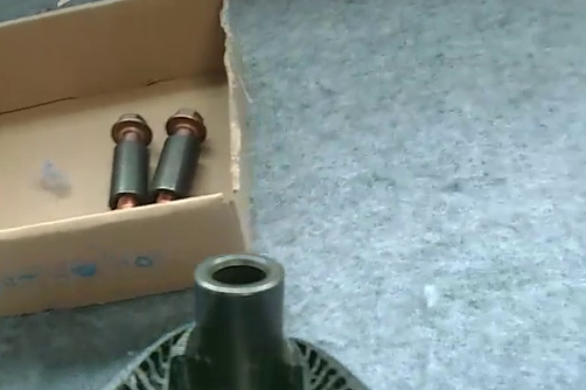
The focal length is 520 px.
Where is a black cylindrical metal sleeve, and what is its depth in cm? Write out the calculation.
Location: (239, 327)
Endpoints: (189, 343), (288, 343)
Apparent span = 288 - 189 = 99 px
Actual span ~ 2.0 cm
Distance from the camera = focal length * actual span / apparent span = 520 * 2.0 / 99 = 10.5 cm
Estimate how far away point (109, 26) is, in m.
0.279
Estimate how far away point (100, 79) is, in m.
0.302
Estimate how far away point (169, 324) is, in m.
0.213
